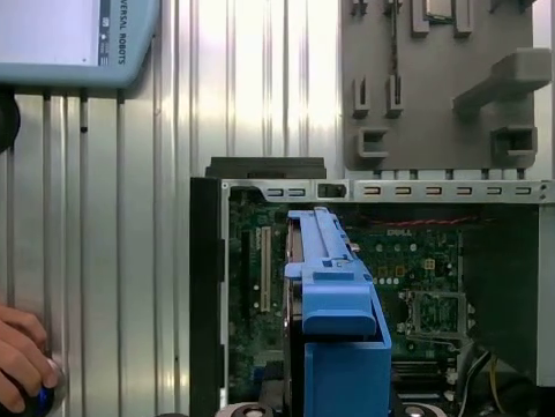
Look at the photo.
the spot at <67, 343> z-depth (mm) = 507
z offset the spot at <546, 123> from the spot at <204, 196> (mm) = 168
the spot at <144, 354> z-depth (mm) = 504
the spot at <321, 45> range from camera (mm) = 498
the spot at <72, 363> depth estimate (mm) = 506
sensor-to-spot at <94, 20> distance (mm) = 471
